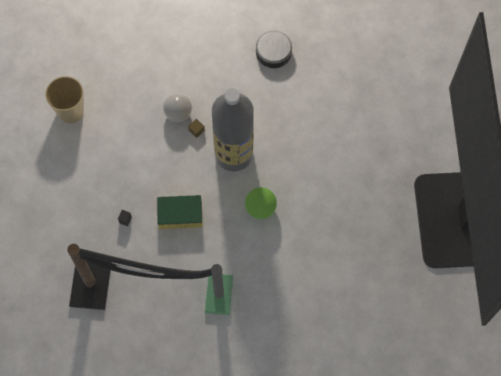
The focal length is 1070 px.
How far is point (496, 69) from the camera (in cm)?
251.5
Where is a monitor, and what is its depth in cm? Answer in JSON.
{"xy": [478, 177], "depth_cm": 213.2}
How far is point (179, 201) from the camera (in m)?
2.356
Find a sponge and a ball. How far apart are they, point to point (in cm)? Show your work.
Sponge: pixel (179, 211), depth ≈ 234.8 cm
Ball: pixel (177, 107), depth ≈ 240.9 cm
Difference in the image plane ≈ 23.3 cm
Depth difference = 240.9 - 234.8 = 6.1 cm
Straight-line distance = √(difference in the image plane² + depth difference²) = √(23.3² + 6.1²) = 24.1 cm
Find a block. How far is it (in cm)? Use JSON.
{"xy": [124, 218], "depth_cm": 234.9}
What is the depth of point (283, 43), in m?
2.498
